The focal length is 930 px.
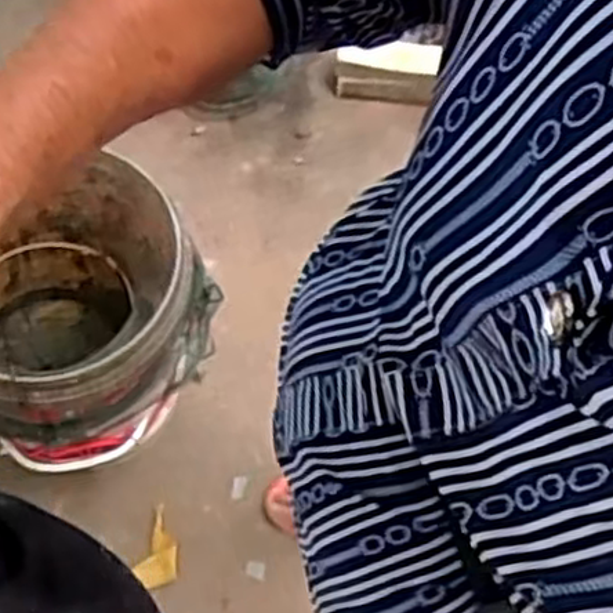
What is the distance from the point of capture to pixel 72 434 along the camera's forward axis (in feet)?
3.447

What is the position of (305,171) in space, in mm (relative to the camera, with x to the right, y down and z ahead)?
(-5, -210, 1456)

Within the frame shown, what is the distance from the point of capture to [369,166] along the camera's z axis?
1476 mm

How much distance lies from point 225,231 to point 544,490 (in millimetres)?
1152

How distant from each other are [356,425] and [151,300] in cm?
93.0

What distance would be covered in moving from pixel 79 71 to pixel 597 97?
0.139 m

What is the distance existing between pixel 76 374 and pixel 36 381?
4.1cm

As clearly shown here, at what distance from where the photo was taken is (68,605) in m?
0.274

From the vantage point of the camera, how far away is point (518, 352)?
0.262m

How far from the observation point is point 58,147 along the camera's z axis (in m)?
0.256

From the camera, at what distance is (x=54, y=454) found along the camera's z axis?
3.493ft

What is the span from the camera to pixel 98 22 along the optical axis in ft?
0.910

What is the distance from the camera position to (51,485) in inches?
46.23

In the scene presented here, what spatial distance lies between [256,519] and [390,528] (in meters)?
0.859

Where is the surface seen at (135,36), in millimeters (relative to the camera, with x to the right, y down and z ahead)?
(-54, -85, 286)

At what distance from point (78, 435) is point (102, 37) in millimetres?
842

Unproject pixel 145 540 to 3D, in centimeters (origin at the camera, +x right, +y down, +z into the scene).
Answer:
(-20.6, 29.7, 116.6)

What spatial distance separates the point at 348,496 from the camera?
38.6 centimetres
